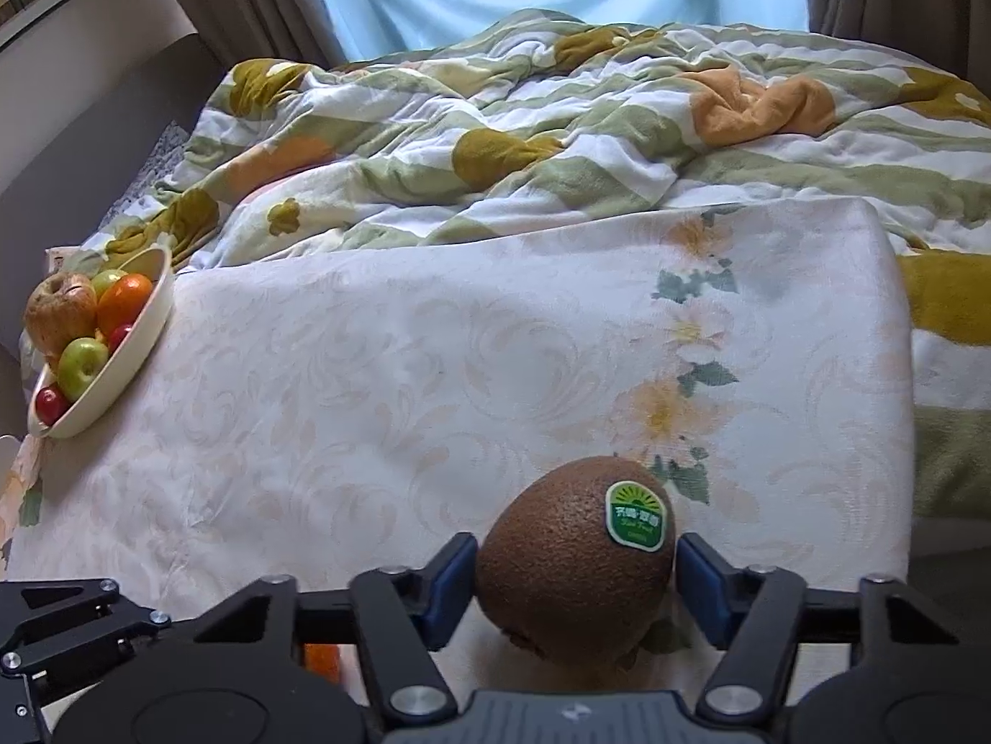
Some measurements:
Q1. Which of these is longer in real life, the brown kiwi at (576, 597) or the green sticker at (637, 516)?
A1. brown kiwi

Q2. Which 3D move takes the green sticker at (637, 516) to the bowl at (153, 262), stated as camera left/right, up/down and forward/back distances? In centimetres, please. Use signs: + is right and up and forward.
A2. [-37.5, 15.5, 22.1]

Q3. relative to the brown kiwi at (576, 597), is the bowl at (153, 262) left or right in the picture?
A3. left

